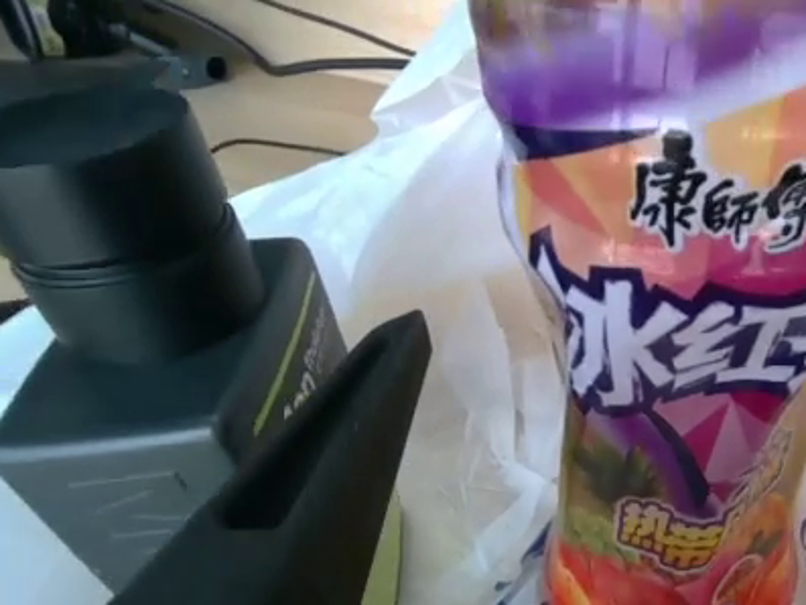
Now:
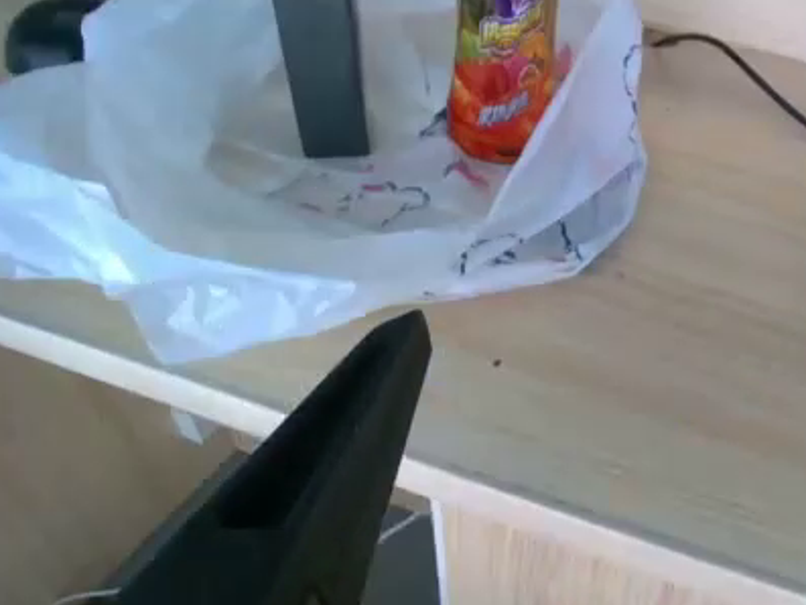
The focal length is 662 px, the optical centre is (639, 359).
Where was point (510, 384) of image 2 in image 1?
out of view
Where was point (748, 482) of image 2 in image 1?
out of view
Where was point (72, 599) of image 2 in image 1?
out of view
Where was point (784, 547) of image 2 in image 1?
out of view
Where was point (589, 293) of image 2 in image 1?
out of view
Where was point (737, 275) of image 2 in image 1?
out of view
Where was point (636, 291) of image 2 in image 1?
out of view
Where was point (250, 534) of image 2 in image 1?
on the gripper
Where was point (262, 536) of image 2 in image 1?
on the gripper
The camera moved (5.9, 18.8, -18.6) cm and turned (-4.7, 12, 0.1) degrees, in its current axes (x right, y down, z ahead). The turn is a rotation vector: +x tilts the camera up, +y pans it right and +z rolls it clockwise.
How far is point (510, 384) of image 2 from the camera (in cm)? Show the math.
Match in image 1: out of view, so can't triangulate
Depth ~ 23.3 cm
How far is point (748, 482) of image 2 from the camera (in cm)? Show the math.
Match in image 1: out of view, so can't triangulate
Depth ~ 22.3 cm
